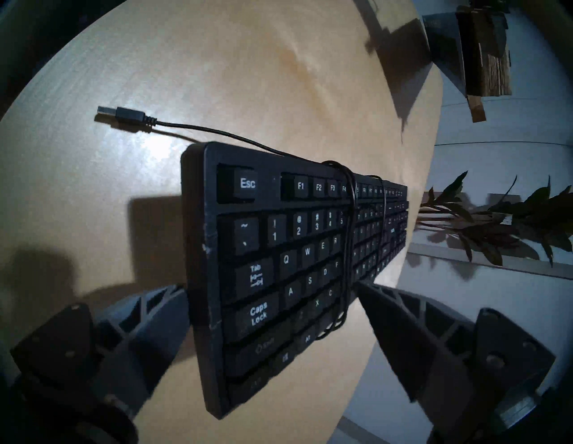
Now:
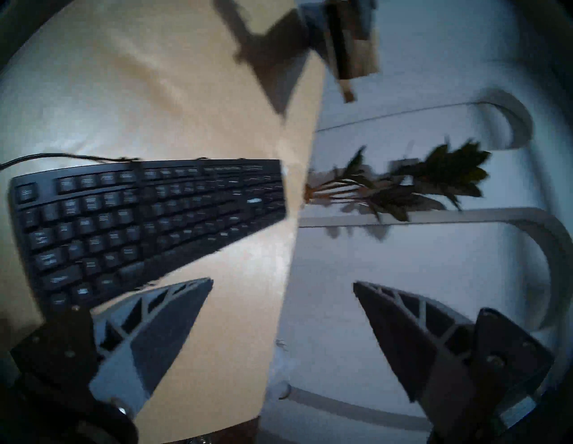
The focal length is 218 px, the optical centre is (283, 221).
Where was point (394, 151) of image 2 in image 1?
[495, 183]
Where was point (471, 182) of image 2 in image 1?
[566, 234]
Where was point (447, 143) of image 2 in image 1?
[548, 186]
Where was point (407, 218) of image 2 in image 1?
[500, 262]
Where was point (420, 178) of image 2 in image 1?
[521, 220]
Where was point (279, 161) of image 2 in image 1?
[406, 188]
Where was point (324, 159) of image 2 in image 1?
hidden
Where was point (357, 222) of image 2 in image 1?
[443, 254]
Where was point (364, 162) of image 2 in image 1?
[463, 190]
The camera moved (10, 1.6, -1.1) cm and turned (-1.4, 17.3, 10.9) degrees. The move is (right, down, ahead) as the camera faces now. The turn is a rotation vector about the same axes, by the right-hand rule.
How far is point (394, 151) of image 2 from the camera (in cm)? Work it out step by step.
Match in image 1: (495, 183)
Lens distortion: too large to triangulate
Depth ≈ 200.0 cm
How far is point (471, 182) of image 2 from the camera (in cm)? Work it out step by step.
Match in image 1: (566, 234)
Lens distortion: too large to triangulate
Depth ≈ 118.6 cm
